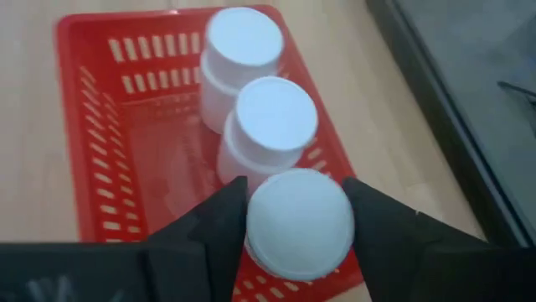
1. The white cap at [300, 214]: how wide? I need it in millimetres.
~35 mm
